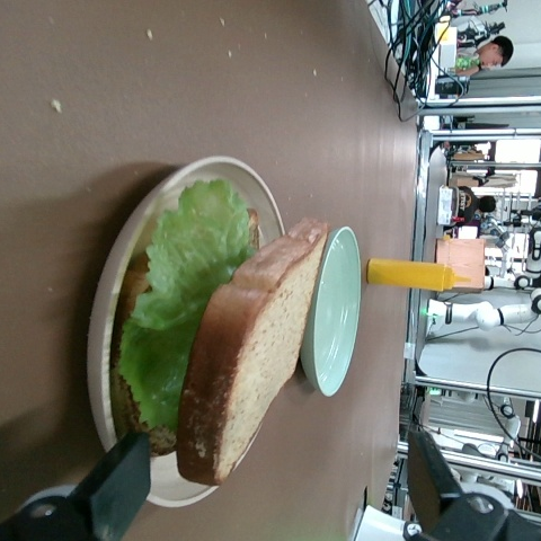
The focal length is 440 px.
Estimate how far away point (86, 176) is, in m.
0.191
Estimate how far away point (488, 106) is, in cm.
137.4
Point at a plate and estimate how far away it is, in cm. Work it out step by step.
Location: (333, 320)
Opposite edges: (319, 390), (351, 229)
Size in pixels = sqrt((351 - 319)**2 + (390 - 229)**2) = 164 px
Actual size ~ 20.0 cm
Depth = focal length * actual size / size in pixels = 440 * 20.0 / 164 = 53.7 cm
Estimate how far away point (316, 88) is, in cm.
46.7
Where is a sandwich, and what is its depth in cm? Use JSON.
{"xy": [210, 321], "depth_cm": 16.4}
